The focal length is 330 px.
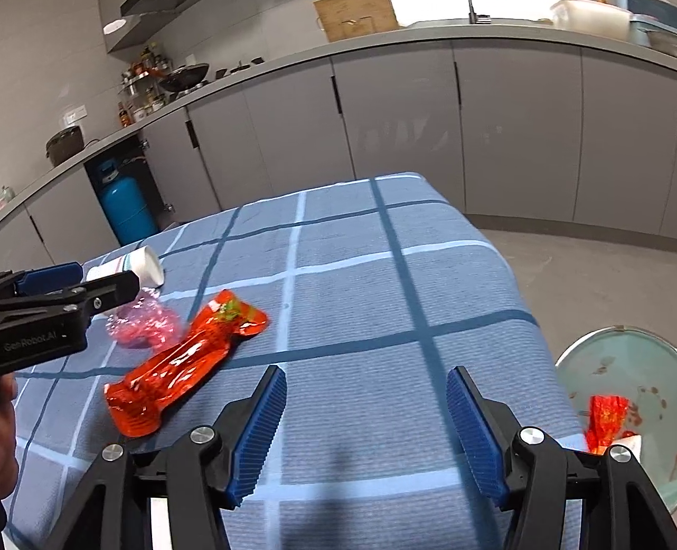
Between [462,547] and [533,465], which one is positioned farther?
[462,547]

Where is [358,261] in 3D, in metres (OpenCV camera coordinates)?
(0.019, -0.013, 0.311)

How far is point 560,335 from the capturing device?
72.2 cm

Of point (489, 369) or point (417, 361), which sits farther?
point (417, 361)

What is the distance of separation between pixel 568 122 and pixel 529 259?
1.645ft

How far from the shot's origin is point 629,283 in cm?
76.8

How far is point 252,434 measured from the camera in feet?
0.262

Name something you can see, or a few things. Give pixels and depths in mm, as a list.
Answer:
- red wrapper [608, 415]: 285 mm

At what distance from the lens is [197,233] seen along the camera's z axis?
0.463 metres

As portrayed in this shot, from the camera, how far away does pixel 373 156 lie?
3.852ft

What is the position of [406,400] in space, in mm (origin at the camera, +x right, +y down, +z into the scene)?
(40, 75, 183)

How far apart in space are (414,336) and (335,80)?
3.636 feet

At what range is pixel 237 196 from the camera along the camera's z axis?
1.580m

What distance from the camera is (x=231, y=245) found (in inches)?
15.72

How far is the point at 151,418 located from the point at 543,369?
27.8 centimetres

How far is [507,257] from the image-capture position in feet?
3.370

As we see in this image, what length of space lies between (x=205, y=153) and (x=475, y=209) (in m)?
1.290
